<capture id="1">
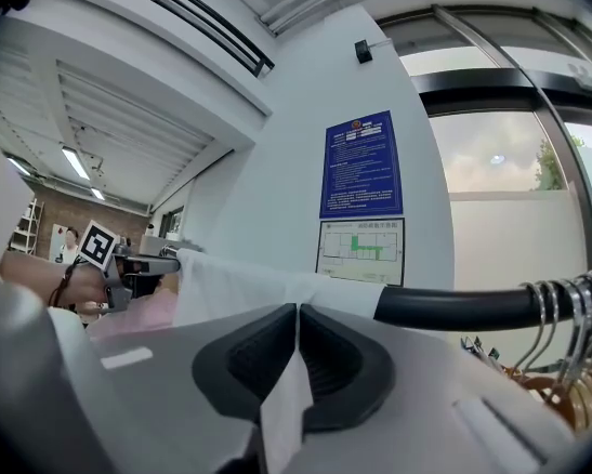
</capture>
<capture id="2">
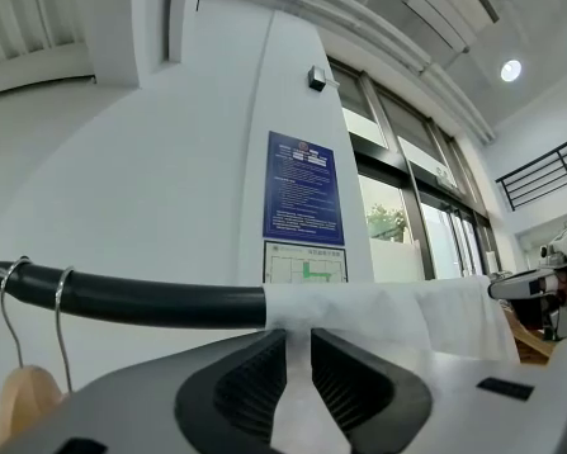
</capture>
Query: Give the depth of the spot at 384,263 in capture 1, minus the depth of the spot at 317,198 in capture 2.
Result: -24.3 centimetres
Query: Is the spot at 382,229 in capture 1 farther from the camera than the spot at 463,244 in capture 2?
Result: nope
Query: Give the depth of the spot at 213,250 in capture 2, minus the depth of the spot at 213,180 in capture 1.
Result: -92.9 centimetres
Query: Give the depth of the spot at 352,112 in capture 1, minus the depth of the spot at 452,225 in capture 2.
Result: -112.6 centimetres
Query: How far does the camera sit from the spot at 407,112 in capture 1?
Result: 45.3 centimetres
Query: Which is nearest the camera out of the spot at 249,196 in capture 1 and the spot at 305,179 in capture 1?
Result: the spot at 305,179 in capture 1
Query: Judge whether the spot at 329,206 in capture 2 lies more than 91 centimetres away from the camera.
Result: nope
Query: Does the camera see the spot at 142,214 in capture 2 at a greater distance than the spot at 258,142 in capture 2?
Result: nope
